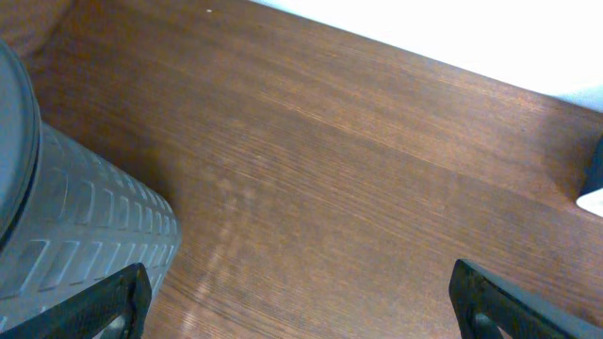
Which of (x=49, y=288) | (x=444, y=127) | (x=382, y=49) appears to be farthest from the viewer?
(x=382, y=49)

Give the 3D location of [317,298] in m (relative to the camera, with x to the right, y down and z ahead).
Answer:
(0.016, 0.150, 0.355)

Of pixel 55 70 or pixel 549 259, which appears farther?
pixel 55 70

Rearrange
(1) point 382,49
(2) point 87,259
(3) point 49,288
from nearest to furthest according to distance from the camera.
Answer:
(3) point 49,288
(2) point 87,259
(1) point 382,49

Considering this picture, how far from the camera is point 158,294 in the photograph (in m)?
0.364

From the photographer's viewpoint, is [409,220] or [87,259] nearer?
[87,259]

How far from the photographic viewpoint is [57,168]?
0.529ft

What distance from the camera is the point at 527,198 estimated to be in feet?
1.238

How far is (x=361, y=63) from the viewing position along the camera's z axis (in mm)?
437

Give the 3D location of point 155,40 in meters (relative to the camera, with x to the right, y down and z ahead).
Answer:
(-0.224, -0.198, 0.461)

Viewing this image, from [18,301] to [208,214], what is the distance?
0.786ft

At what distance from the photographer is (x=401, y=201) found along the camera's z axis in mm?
382

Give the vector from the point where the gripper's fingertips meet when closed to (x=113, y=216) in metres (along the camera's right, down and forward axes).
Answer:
(-0.129, -0.002, 0.112)

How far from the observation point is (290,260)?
36.8cm

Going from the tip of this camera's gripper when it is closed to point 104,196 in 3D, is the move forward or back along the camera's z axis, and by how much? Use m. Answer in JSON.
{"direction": "forward", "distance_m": 0.107}

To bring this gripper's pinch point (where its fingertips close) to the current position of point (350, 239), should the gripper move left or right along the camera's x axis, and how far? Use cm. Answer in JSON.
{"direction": "right", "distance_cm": 5.9}

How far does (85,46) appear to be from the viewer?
1.517 ft

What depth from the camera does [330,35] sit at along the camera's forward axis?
1.481ft

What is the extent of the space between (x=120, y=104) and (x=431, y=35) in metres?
0.443

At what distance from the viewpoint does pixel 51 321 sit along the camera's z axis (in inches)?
2.52

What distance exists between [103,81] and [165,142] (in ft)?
0.473

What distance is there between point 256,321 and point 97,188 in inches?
9.39

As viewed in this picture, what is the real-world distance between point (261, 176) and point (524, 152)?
34.3 cm

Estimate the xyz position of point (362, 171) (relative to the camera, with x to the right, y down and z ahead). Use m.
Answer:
(0.076, 0.002, 0.394)

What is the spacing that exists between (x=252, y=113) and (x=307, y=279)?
0.229 meters

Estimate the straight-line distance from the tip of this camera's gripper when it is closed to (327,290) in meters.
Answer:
0.285

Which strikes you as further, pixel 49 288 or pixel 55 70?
pixel 55 70
